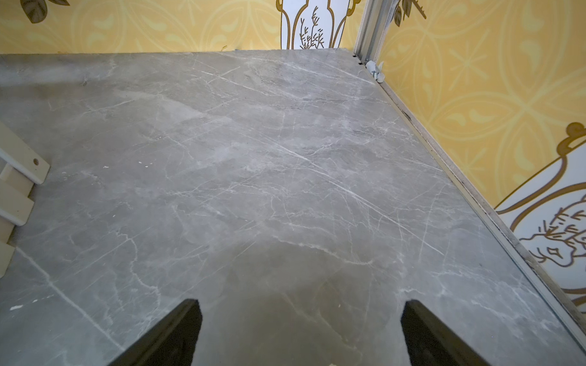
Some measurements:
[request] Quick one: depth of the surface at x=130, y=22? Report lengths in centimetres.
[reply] ~35.3 cm
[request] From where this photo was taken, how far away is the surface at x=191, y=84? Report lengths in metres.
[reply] ~0.316 m
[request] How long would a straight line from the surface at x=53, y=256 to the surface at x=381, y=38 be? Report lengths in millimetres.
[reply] ~550 mm
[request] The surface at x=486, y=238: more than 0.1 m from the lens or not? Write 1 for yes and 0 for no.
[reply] 1
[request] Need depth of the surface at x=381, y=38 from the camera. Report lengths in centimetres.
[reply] ~43.5 cm
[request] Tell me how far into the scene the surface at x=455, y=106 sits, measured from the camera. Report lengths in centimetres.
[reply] ~30.9 cm
